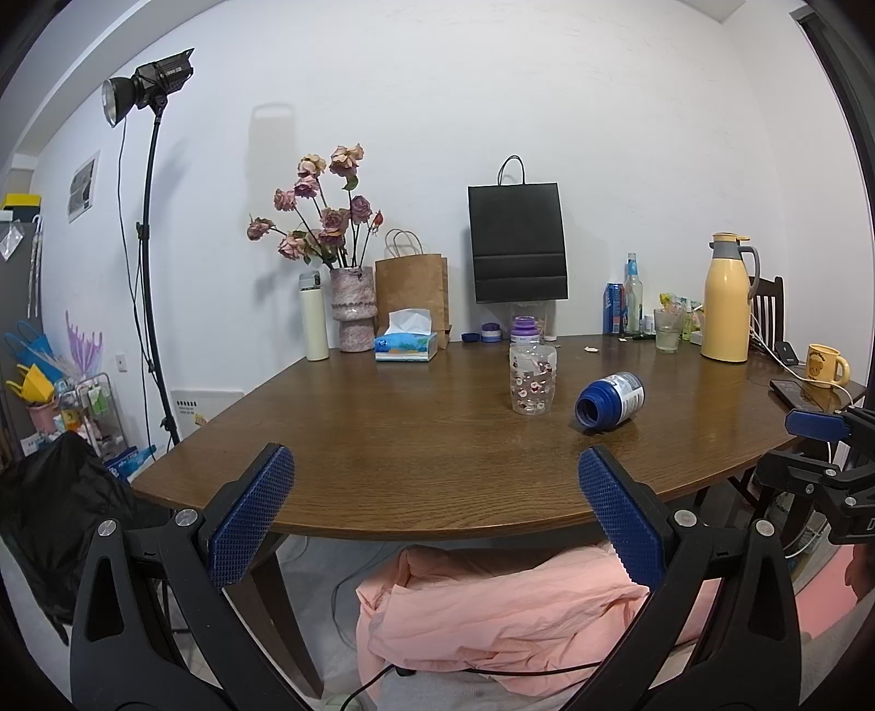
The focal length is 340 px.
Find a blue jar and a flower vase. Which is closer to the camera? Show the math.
Blue jar: at (608, 401), depth ≈ 36.4 cm
Flower vase: at (354, 297), depth ≈ 90.6 cm
Depths: 36.4 < 90.6
Answer: blue jar
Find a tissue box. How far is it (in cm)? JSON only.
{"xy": [390, 347], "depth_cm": 80.3}
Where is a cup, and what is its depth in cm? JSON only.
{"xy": [670, 322], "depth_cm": 71.5}
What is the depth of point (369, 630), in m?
0.27
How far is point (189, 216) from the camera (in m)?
0.97
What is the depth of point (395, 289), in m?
0.96
